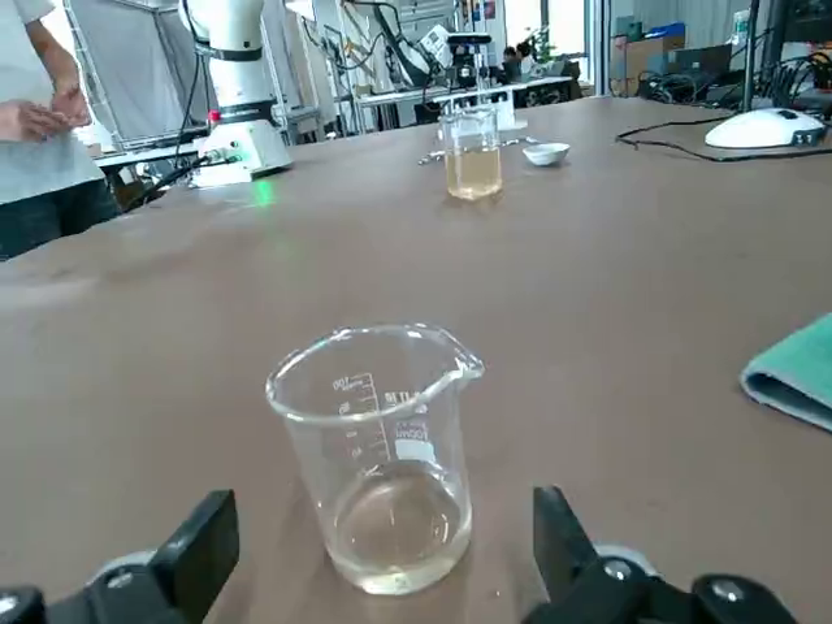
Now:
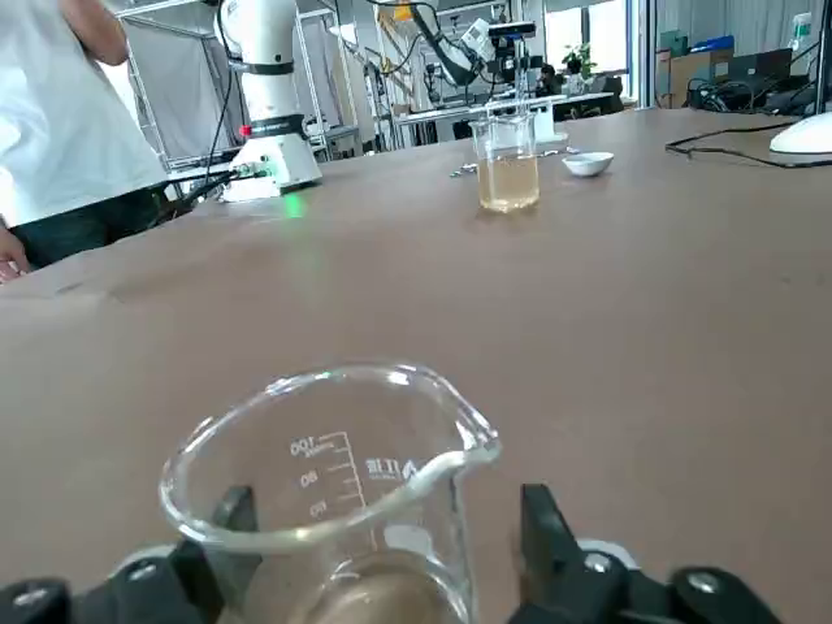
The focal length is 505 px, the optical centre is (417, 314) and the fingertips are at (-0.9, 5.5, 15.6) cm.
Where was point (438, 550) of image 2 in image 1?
[438, 456]
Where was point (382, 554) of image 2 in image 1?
[396, 463]
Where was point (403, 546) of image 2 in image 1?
[411, 456]
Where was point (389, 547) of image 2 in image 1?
[399, 459]
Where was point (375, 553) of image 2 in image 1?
[389, 463]
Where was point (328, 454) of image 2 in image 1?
[358, 389]
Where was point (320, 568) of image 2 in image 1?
[355, 467]
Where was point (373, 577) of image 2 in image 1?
[392, 479]
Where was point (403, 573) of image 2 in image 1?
[413, 476]
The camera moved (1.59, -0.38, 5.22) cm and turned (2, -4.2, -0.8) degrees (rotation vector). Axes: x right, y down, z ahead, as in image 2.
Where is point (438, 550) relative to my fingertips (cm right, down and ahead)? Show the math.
In image 1: (438, 456)
Lens distortion: small
Corrected for the turn = (438, 456) rotated by (-2, 4.2, 0.8) degrees = (474, 477)
Shift in y = 477 − 550 = -73 px
Pixels from centre = 477 − 314 = 163 px
Depth = (focal length × move down − pixels from centre × move ahead) / shift = (505 × (-0.38) − 163 × 5.22) / (-73) = (-191.9 − 850.86) / (-73) = -1042.76 / (-73) = 14.3 cm
Right of the camera = (x − centre x) × depth / focal length = (438 − 417) × 14.3 / 505 = 0.6 cm
Down from the camera = (y − centre y) × depth / focal length = (550 − 314) × 14.3 / 505 = 6.7 cm
From the fingertips = (right, down, depth) − fingertips = (0.6, 6.7, 14.3) − (-0.9, 5.5, 15.6) = (1.5, 1.2, -1.3) cm
Between the fingers? maybe
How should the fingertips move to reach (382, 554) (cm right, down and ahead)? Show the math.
In image 1: (396, 463)
Lens distortion: small
Corrected for the turn = (396, 463) rotated by (-2, 4.2, 0.8) degrees = (431, 482)
Shift in y = 482 − 554 = -72 px
Pixels from centre = 482 − 314 = 168 px
Depth = (focal length × move down − pixels from centre × move ahead) / shift = (505 × (-0.38) − 168 × 5.22) / (-72) = (-191.9 − 876.96) / (-72) = -1068.86 / (-72) = 14.8 cm
Right of the camera = (x − centre x) × depth / focal length = (382 − 417) × 14.8 / 505 = -1.0 cm
Down from the camera = (y − centre y) × depth / focal length = (554 − 314) × 14.8 / 505 = 7.0 cm
From the fingertips = (right, down, depth) − fingertips = (-1.0, 7.0, 14.8) − (-0.9, 5.5, 15.6) = (-0.1, 1.5, -0.8) cm
Between the fingers? maybe
